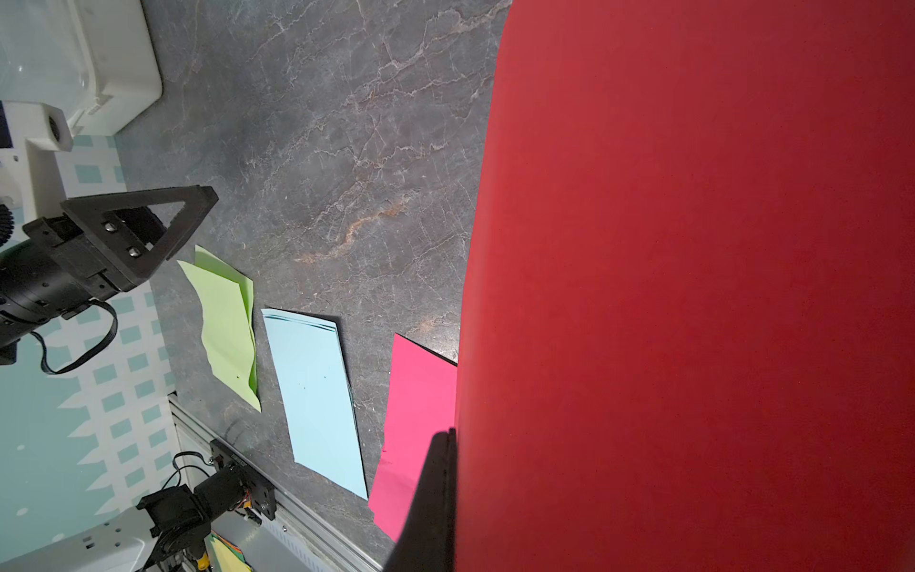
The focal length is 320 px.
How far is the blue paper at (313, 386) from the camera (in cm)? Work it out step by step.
Real size ≈ 16.1 cm
Opposite edges: (297, 313), (334, 482)
Size in pixels = √((334 - 297)² + (482 - 313)²) = 173 px
Depth = focal length · real size / size in pixels = 320 · 16.1 / 173 = 29.8 cm
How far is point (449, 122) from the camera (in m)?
0.189
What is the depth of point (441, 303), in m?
0.220
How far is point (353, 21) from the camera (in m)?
0.193
